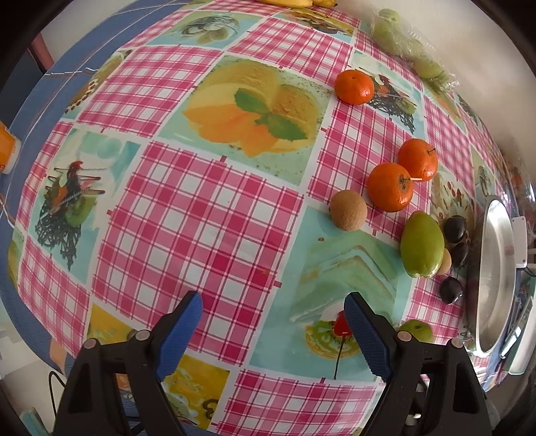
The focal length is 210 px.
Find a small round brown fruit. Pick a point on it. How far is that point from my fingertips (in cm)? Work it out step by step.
Where the fingertips would meet: at (271, 289), depth ≈ 13.1 cm
Small round brown fruit: at (347, 205), depth ≈ 12.0 cm
Forward = object depth − fingertip depth = 12.0 − 13.1 = -1.1 cm
Right of the fingertips ≈ 4.7 cm
Down from the fingertips ≈ -5.4 cm
Total distance = √(forward² + right² + down²) = √((-1.1)² + 4.7² + (-5.4)²) = 7.2 cm
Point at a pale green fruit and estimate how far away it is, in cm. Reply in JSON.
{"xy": [421, 242], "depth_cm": 12.0}
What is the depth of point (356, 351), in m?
0.130
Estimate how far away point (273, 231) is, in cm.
13.1
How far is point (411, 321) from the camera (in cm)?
11.9
